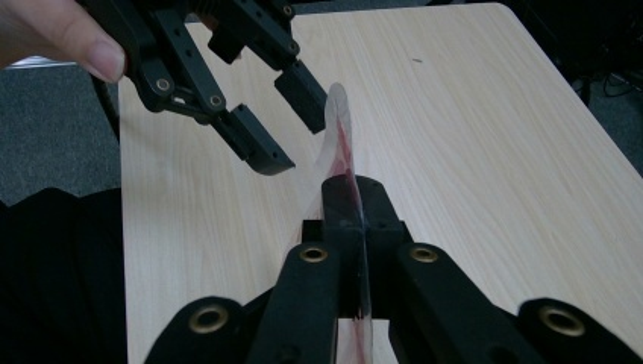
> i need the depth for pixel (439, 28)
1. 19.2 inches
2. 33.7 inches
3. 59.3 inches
1. 19.2 inches
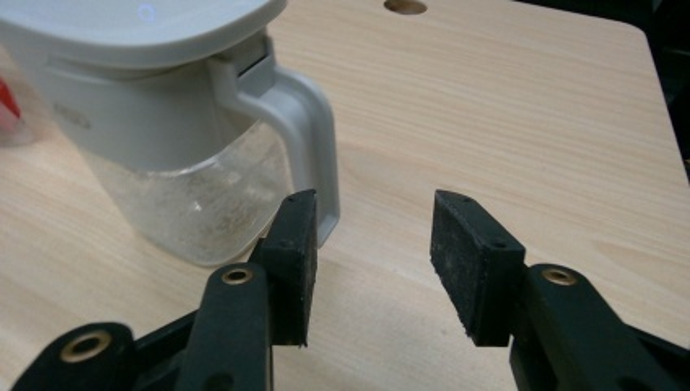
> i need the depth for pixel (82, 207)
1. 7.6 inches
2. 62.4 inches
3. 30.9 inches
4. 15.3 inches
1. 7.6 inches
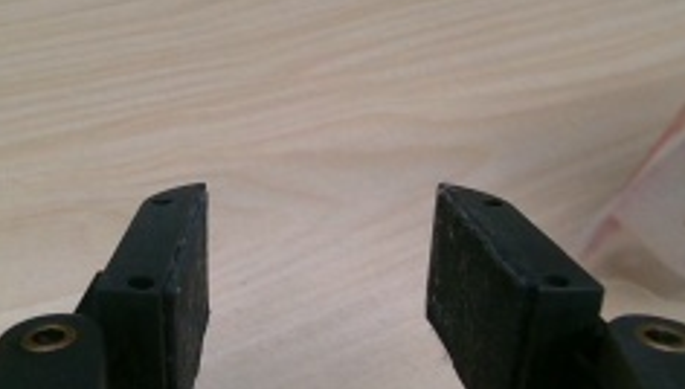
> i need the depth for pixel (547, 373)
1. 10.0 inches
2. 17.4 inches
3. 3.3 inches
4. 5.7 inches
3. 3.3 inches
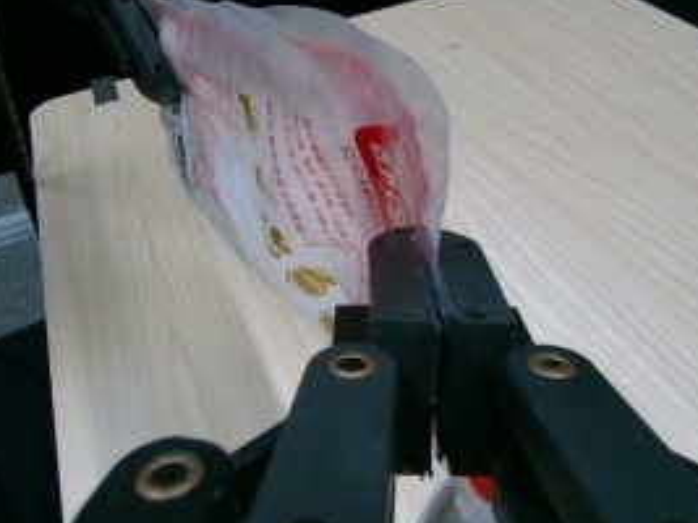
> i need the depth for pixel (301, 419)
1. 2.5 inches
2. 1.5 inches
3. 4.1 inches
1. 2.5 inches
